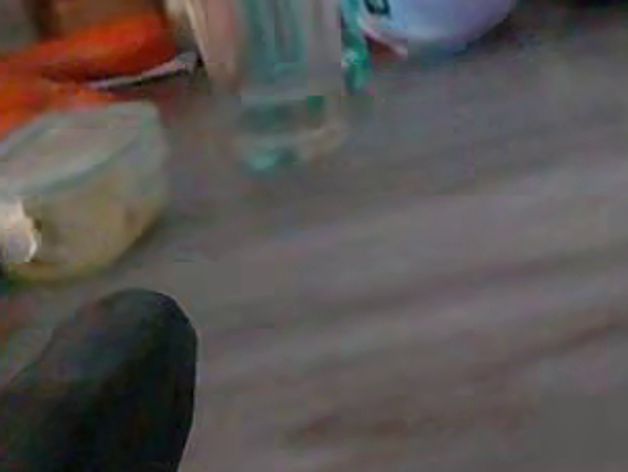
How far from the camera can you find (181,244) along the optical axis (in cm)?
34.2

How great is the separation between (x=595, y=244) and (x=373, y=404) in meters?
0.105

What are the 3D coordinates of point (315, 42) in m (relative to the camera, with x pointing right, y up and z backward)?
(0.001, 0.093, -0.419)

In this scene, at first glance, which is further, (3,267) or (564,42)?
(564,42)

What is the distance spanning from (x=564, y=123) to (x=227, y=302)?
18.9 centimetres

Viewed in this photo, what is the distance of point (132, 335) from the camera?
86 mm

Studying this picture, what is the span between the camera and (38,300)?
31.9 cm

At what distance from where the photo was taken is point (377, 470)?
0.194m

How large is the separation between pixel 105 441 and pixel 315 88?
1.170 feet

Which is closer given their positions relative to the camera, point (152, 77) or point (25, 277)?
point (25, 277)

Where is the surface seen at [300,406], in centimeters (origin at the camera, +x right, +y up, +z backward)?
(-0.4, -4.6, -22.4)

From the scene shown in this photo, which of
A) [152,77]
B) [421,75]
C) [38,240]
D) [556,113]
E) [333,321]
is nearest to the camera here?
[333,321]

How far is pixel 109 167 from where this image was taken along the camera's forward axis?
0.331 m

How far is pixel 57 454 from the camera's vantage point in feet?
0.226

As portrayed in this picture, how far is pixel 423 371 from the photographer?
22.7cm

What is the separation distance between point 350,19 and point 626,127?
0.634 feet

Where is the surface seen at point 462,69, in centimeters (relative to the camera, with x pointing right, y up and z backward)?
(8.8, 9.8, -50.1)

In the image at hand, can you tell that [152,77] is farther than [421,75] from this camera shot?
Yes

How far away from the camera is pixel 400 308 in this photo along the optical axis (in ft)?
0.854

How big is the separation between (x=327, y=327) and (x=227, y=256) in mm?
76

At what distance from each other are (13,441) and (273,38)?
0.363m

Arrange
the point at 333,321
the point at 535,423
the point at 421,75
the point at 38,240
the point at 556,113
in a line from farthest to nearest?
the point at 421,75 > the point at 556,113 > the point at 38,240 > the point at 333,321 > the point at 535,423

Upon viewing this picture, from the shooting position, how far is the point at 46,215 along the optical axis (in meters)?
0.316
